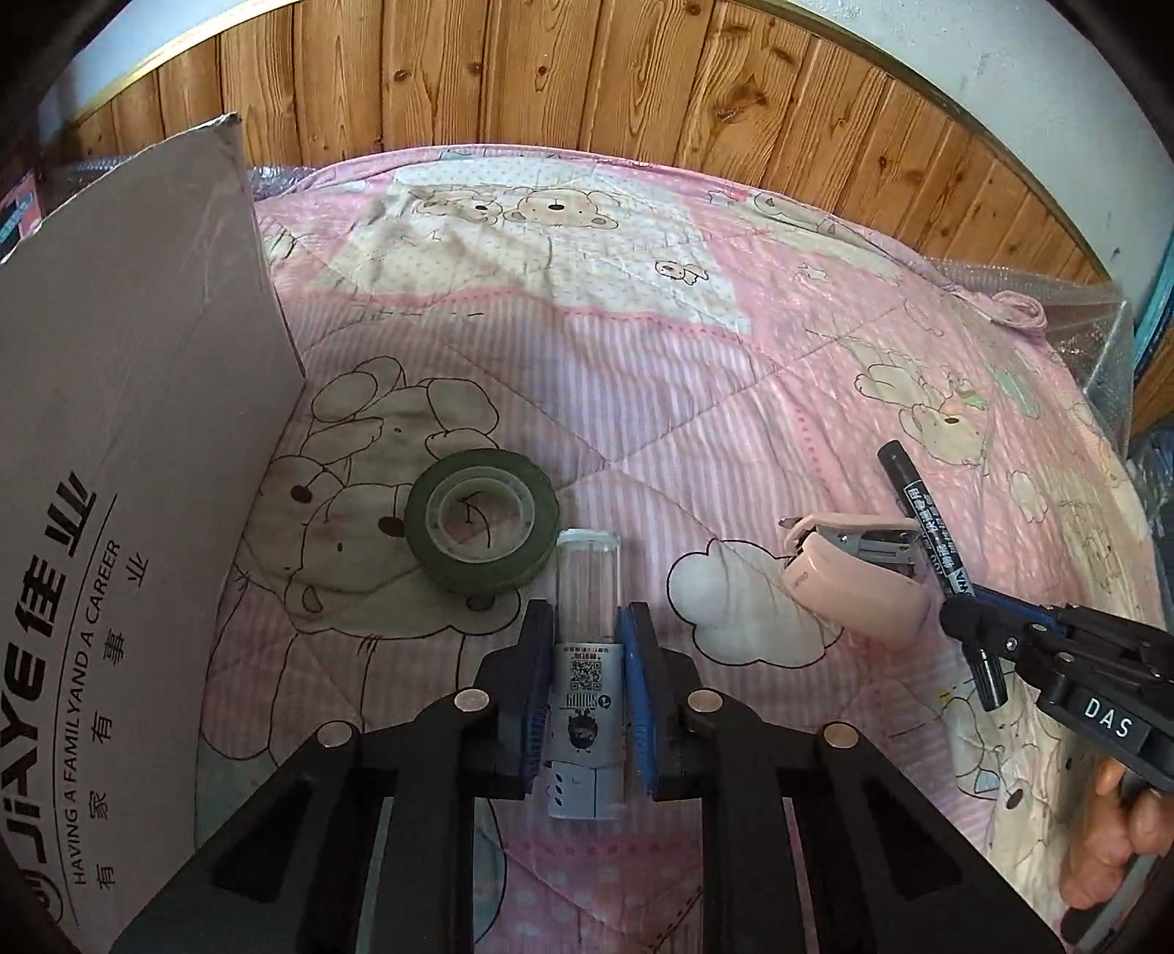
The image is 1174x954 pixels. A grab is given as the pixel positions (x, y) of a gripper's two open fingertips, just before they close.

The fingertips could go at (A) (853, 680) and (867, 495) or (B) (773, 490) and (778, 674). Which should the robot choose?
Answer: A

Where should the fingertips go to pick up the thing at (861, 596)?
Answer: [[803, 498], [905, 677]]

